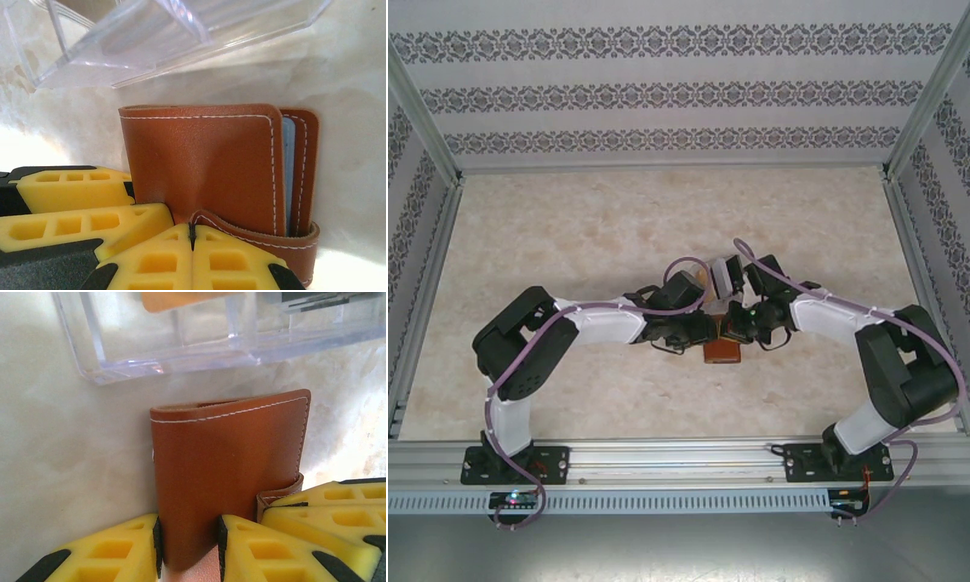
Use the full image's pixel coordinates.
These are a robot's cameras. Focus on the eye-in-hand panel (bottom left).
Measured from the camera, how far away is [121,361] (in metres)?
0.07

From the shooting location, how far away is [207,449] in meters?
0.08

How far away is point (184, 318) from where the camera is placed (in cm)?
8.0

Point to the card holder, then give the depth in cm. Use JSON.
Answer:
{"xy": [229, 467], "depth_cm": 8.4}

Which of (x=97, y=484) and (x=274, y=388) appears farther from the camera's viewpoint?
(x=274, y=388)

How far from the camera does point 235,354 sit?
96 millimetres

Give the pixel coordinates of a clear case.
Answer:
(181, 352)

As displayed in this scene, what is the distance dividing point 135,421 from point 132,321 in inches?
1.19

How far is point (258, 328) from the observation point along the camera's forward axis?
0.326 feet

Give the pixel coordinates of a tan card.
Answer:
(181, 300)

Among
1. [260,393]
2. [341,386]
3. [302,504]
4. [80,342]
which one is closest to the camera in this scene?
[80,342]

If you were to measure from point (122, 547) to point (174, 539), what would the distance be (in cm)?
1.9

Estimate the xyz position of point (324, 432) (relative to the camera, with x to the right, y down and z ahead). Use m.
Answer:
(0.088, -0.004, 0.153)

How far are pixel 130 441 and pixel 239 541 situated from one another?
0.05m

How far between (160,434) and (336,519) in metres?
0.07

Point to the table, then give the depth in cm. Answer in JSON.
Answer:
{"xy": [61, 474], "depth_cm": 6.9}

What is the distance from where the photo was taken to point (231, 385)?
0.323 ft

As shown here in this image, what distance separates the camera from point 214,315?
8.6 centimetres

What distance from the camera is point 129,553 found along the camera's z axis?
0.06 meters

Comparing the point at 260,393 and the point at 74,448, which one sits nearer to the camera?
the point at 74,448

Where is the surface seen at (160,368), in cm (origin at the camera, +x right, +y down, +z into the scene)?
(-0.9, -2.3, 7.9)

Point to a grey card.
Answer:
(307,300)
